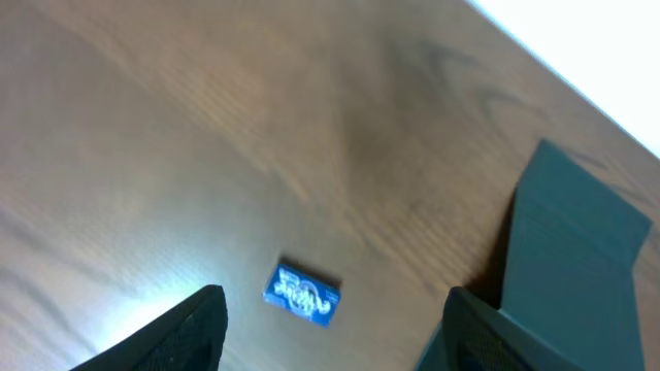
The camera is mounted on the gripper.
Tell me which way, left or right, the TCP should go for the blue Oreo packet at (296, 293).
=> left
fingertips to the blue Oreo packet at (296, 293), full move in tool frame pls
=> 0.037 m left; 0.181 m down; 0.193 m forward
